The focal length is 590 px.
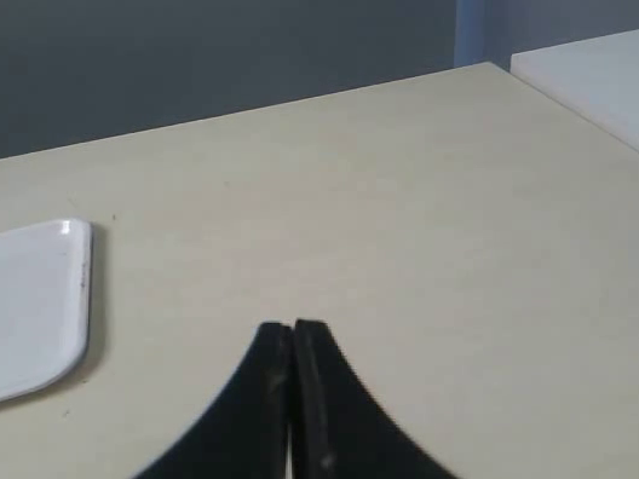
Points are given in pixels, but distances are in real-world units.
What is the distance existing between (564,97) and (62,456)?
0.550 metres

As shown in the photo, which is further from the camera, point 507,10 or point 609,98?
point 507,10

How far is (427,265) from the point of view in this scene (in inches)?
16.63

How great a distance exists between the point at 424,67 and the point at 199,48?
0.284 metres

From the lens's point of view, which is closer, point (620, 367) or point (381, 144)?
point (620, 367)

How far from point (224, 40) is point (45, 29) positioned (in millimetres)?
194

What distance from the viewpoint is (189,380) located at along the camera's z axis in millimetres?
358

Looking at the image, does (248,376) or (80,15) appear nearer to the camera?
(248,376)

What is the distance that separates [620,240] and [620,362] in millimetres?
115

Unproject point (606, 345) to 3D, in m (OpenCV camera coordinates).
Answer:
(0.162, 0.059, 0.351)

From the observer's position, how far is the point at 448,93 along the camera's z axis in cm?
65.1

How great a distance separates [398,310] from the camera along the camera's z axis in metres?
0.389

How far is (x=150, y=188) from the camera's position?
54.7 cm

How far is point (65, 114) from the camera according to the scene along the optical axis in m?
0.682

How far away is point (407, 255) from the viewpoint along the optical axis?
0.433 meters

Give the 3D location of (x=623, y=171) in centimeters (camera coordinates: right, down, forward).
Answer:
(24.5, -5.6, 49.3)

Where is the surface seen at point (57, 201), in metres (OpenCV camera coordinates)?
(-0.241, -0.035, 0.543)

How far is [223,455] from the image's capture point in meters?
0.073

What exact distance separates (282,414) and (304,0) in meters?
0.664

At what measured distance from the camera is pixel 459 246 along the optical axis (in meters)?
0.436

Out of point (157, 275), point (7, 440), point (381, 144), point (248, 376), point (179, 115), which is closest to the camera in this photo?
point (248, 376)

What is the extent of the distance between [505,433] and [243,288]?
0.193 metres

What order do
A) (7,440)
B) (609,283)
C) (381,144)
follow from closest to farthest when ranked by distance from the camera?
(7,440)
(609,283)
(381,144)
